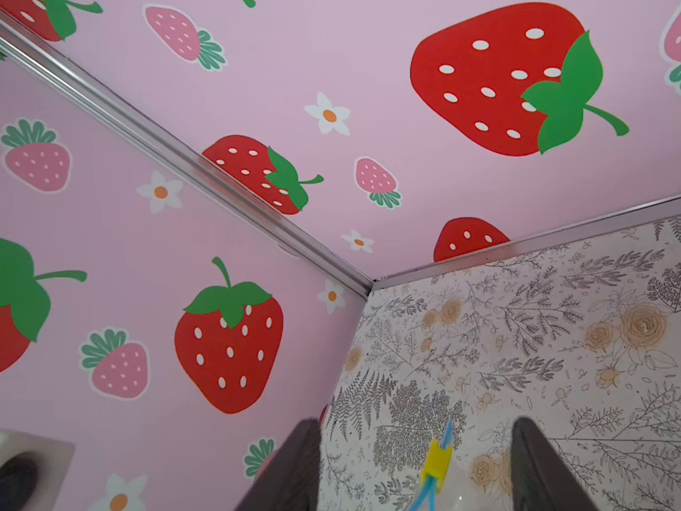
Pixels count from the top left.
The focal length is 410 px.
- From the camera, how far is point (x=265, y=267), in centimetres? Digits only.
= 76.8
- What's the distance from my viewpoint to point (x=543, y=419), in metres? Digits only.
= 0.382
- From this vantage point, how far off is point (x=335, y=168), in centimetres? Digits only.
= 60.1
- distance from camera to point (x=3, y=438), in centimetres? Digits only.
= 17.5
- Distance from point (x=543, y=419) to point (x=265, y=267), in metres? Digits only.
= 0.523
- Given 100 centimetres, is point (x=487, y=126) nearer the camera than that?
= yes
